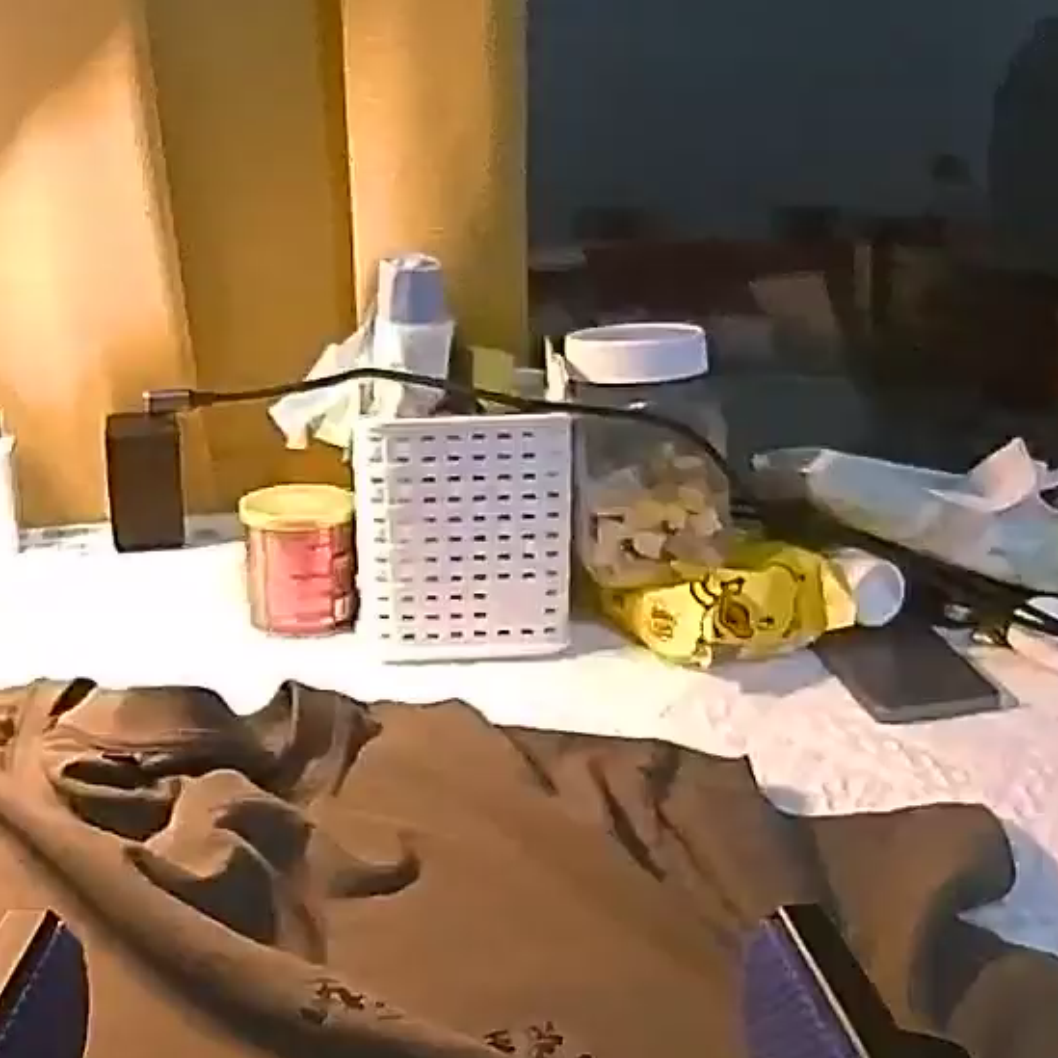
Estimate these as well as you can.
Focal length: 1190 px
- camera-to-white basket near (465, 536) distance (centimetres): 51.8
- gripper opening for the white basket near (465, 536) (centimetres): 9.3
